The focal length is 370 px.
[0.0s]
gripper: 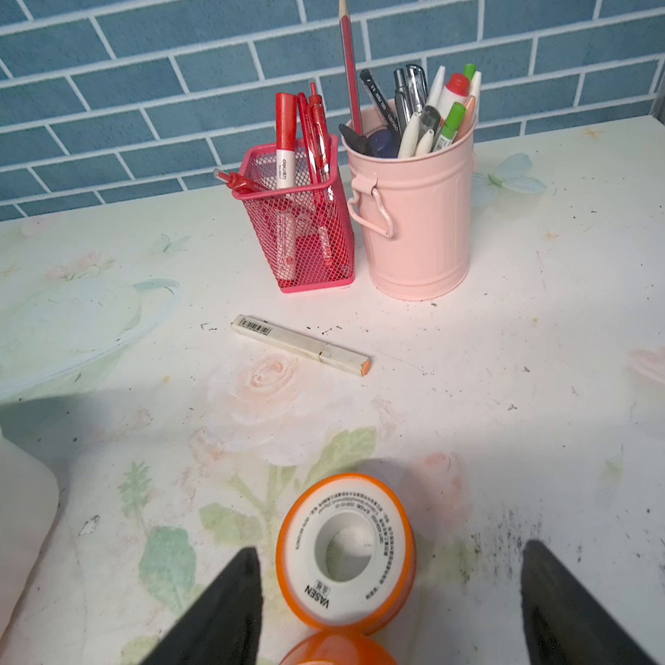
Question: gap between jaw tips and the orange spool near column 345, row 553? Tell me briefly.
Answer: 139 mm, roughly.

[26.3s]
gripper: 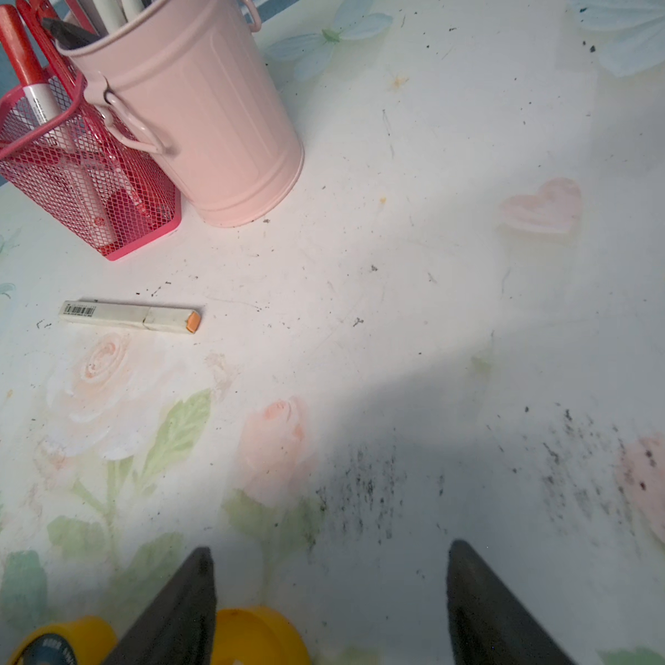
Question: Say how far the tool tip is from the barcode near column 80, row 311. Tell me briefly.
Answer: My estimate: 271 mm.

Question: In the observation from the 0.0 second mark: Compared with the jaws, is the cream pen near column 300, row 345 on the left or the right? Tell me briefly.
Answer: Left, judging by the image.

